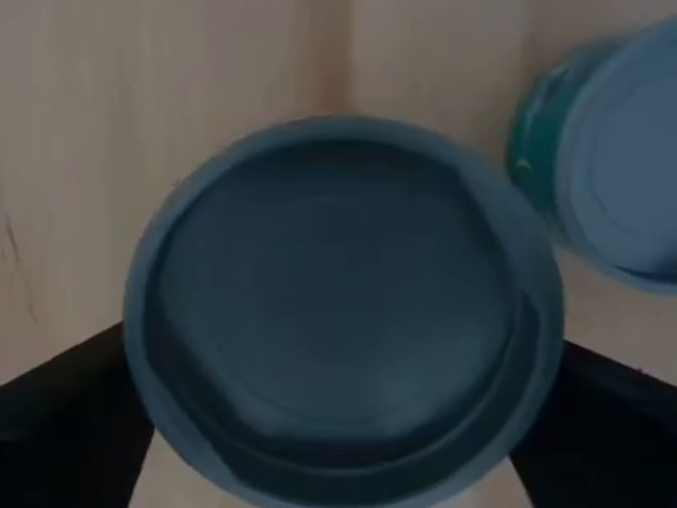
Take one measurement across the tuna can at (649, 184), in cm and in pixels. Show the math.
Real size ≈ 6.2 cm
Opposite edges: (649, 27), (649, 289)
Size in pixels = 289 - 27 = 262 px
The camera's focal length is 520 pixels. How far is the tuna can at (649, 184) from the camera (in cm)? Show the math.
Depth = focal length · real size / size in pixels = 520 · 6.2 / 262 = 12.3 cm
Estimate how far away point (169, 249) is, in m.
0.09
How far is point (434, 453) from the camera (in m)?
0.09
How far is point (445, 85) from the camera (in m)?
0.15
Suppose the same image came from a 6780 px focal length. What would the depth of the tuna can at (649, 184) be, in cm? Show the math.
Depth = focal length · real size / size in pixels = 6780 · 6.2 / 262 = 160.4 cm
